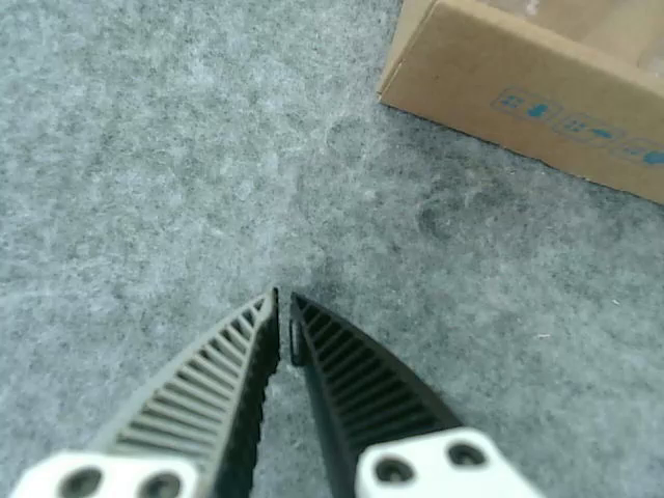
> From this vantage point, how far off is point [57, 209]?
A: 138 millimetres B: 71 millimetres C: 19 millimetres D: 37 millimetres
A
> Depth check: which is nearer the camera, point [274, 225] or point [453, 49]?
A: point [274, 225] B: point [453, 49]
B
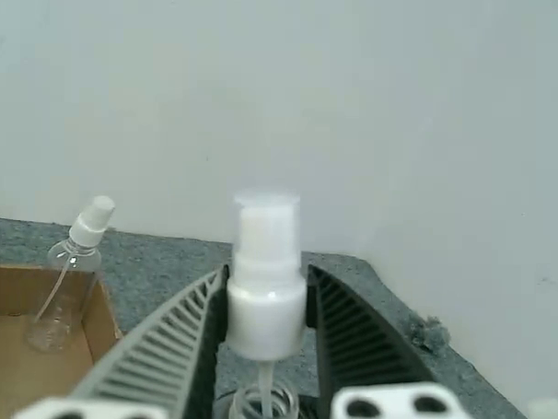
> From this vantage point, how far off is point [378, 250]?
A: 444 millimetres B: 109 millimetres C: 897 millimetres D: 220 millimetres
C
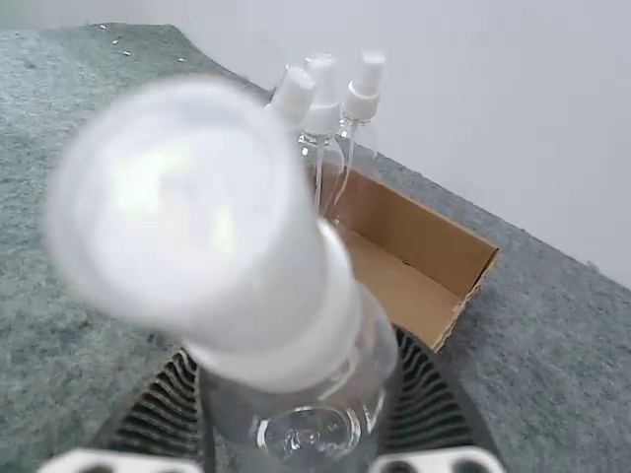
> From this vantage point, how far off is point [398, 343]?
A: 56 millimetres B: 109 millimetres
B
